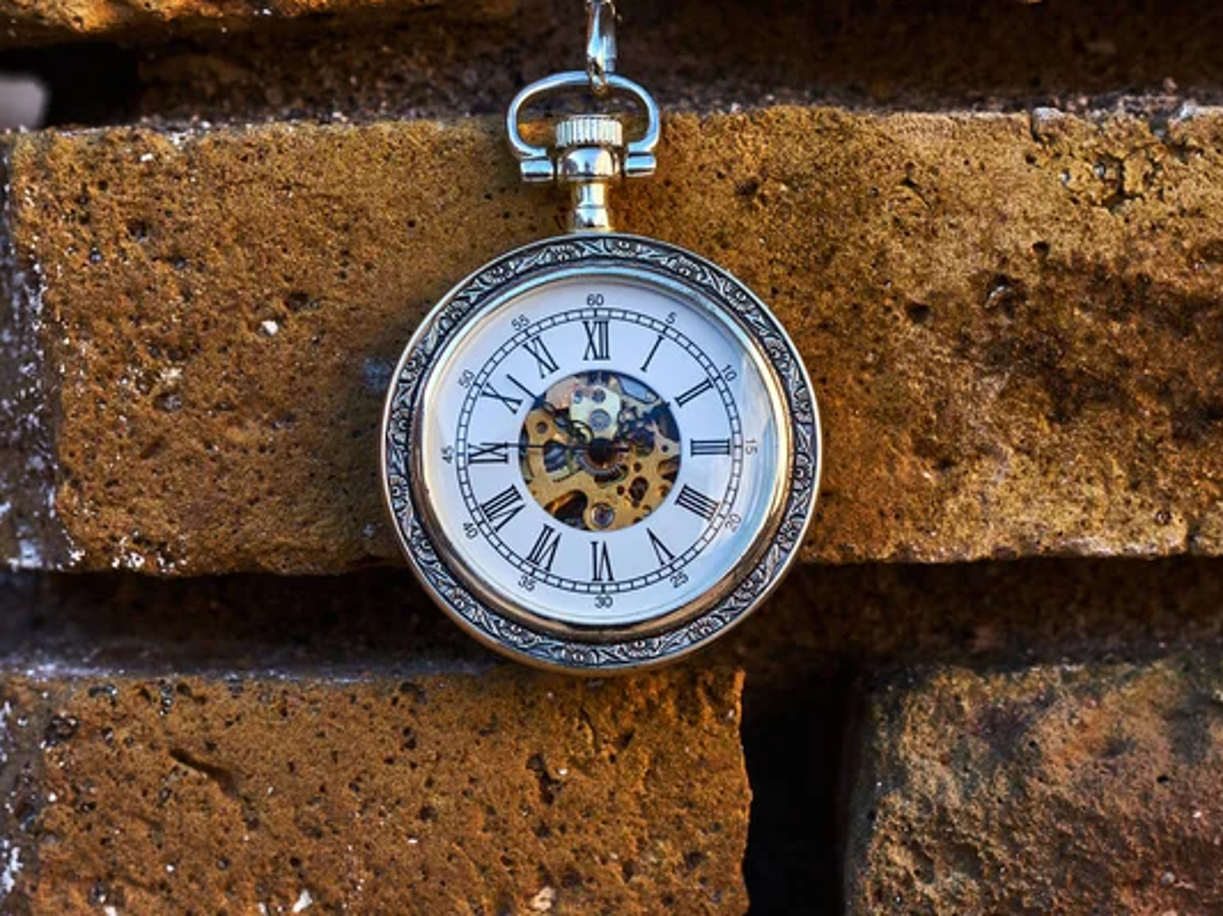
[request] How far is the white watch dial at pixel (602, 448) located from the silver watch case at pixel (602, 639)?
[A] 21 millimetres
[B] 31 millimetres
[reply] A
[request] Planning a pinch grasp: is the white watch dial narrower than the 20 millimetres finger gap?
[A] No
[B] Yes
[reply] A
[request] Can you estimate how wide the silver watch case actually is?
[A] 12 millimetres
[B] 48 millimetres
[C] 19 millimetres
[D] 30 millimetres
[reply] B
